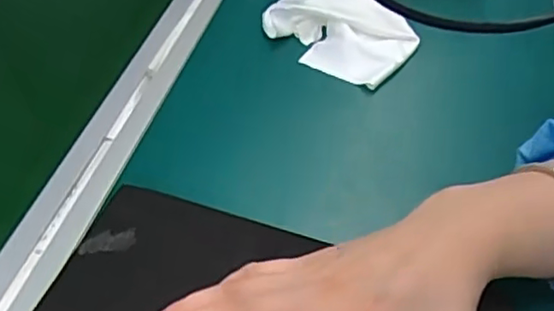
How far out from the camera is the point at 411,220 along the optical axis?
1.096 feet

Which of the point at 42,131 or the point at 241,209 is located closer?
the point at 241,209

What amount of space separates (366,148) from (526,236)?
14.6 centimetres

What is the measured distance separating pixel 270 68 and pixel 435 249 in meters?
0.242

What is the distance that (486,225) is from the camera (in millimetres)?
317

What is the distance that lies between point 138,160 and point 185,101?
60 millimetres

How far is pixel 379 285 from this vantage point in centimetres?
29.8

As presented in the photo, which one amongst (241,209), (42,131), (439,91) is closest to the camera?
(241,209)

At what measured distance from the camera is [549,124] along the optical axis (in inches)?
14.67

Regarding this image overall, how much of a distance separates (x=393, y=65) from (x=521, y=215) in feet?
0.640

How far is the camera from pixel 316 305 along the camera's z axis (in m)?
0.292

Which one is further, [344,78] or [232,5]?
[232,5]

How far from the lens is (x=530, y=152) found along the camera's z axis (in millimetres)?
392

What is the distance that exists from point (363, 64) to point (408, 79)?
0.038 meters

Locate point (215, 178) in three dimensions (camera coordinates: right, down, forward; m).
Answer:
(-0.044, 0.016, 0.462)

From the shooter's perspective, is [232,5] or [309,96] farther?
[232,5]

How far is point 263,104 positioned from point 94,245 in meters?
0.169

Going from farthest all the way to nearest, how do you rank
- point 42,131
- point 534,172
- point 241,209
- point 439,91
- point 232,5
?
point 42,131
point 232,5
point 439,91
point 241,209
point 534,172

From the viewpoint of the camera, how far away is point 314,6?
51.4 cm

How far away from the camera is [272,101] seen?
1.596 feet

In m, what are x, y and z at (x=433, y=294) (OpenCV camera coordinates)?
(0.074, 0.066, 0.299)

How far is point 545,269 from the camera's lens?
33.3 centimetres

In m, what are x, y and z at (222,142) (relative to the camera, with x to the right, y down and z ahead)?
(-0.039, -0.010, 0.473)
